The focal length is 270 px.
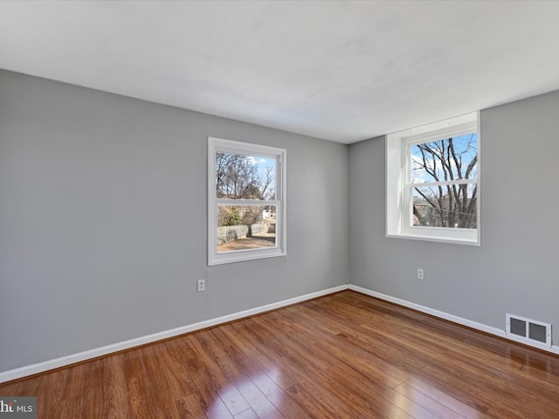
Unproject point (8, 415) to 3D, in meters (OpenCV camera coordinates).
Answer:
(-1.62, 1.23, 1.65)

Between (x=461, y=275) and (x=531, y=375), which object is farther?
(x=461, y=275)

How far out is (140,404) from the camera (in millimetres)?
1788

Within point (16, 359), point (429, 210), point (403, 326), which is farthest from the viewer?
point (429, 210)

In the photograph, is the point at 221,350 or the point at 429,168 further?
the point at 429,168

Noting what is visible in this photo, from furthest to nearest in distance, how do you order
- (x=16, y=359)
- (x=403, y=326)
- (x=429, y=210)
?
(x=429, y=210) → (x=403, y=326) → (x=16, y=359)

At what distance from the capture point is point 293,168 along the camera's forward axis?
12.1 ft

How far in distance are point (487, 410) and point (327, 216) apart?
2.71 m

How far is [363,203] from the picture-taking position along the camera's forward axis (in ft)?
13.4

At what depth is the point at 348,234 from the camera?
4311mm

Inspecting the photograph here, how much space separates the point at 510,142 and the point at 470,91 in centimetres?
73

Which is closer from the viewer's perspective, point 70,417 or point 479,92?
point 70,417

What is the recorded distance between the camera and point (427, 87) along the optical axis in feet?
7.48

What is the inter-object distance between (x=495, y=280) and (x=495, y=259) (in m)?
0.21

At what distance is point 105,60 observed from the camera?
1911mm

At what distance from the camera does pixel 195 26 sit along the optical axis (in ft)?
5.08

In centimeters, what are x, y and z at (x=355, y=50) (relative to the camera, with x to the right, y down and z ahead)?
(49, -104, 177)

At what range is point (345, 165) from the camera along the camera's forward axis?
168 inches

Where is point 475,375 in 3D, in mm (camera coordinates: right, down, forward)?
(1488, 1262, 2056)

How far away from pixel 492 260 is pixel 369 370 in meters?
1.73

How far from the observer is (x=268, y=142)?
11.2ft

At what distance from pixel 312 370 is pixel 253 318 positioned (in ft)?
3.90

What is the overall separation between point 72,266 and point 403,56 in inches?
117
